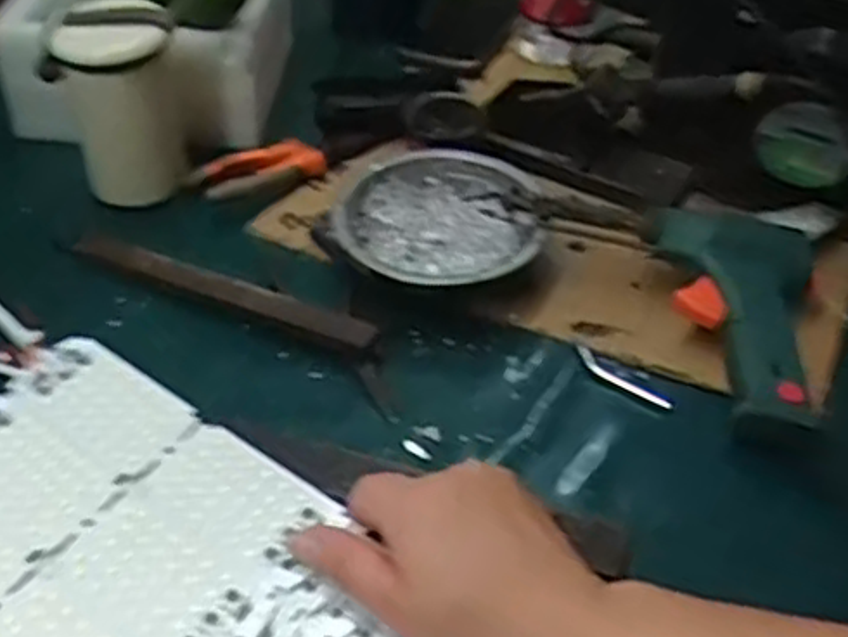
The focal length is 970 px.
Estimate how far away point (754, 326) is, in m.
0.51
